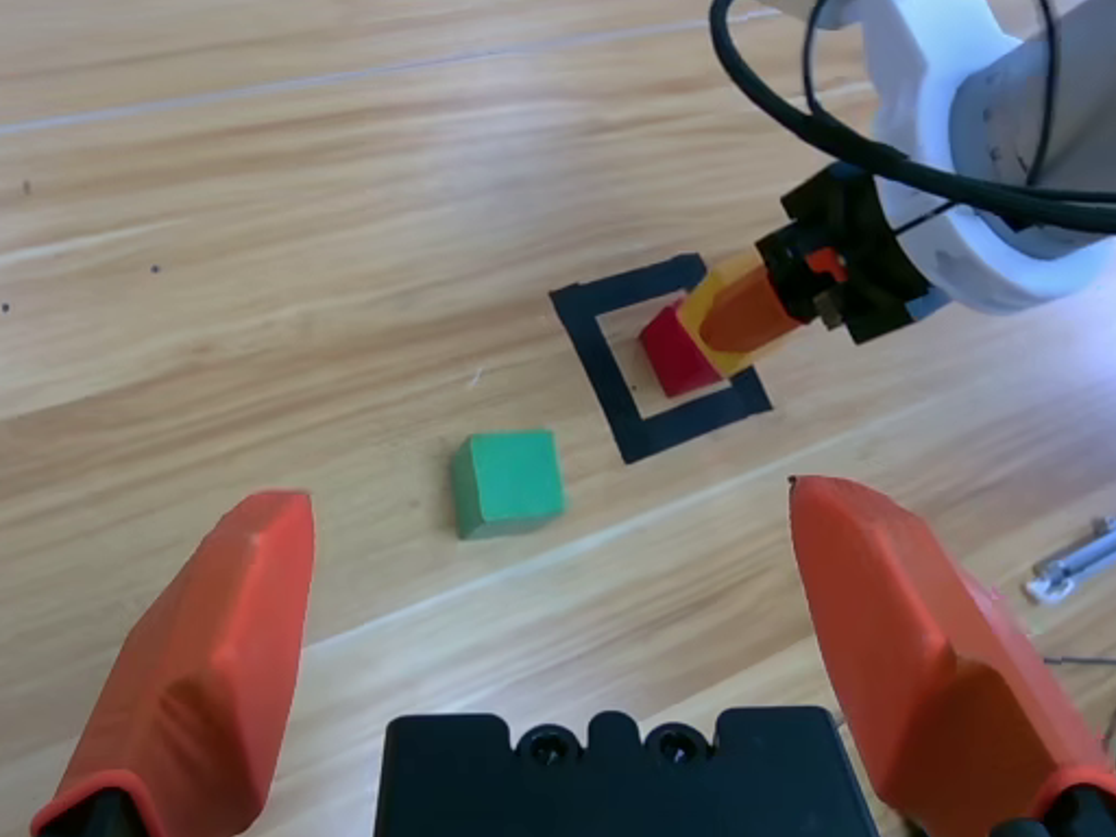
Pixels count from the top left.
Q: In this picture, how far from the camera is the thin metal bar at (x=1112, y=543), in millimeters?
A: 510mm
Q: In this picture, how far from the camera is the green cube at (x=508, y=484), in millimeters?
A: 383mm
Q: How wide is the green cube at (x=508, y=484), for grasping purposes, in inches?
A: 2.2in
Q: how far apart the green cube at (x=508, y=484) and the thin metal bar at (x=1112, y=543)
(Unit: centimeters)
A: 38.7cm
